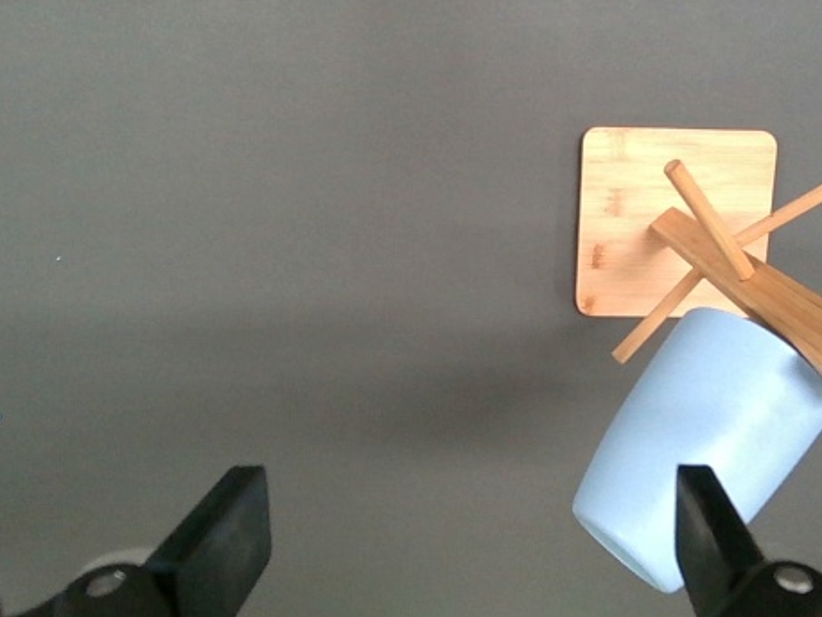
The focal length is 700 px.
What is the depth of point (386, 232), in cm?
58.9
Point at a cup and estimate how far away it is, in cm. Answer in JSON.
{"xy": [727, 399], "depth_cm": 28.0}
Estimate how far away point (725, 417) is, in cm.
27.7
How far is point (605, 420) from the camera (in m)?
0.625
